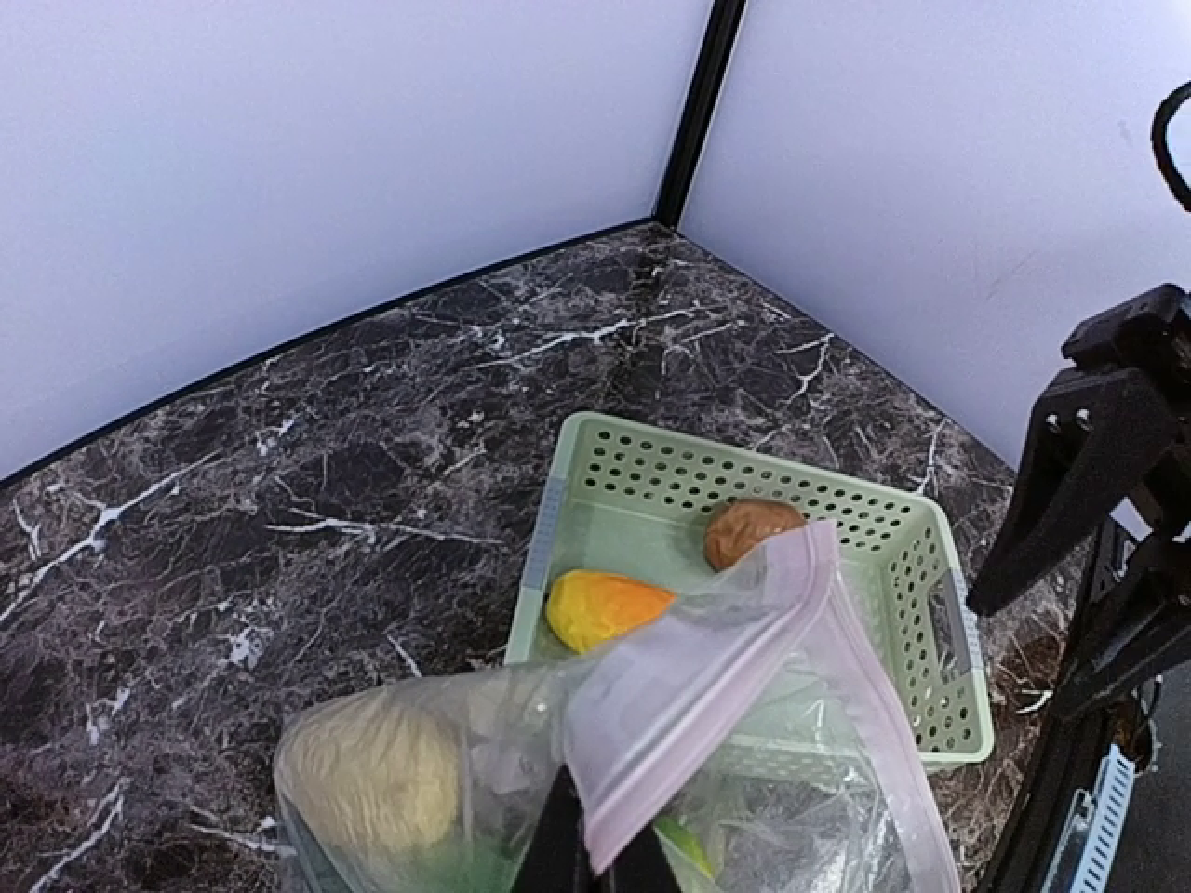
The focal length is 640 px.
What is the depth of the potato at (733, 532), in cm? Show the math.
True size ≈ 6.5 cm
Edges: (705, 549), (784, 504)
Apparent size = sqrt((784 - 705)^2 + (549 - 504)^2) = 91 px
Distance = focal length * true size / apparent size = 640 * 6.5 / 91 = 45.7 cm
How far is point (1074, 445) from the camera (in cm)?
15.4
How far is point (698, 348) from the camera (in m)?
0.653
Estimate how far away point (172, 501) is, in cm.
40.5
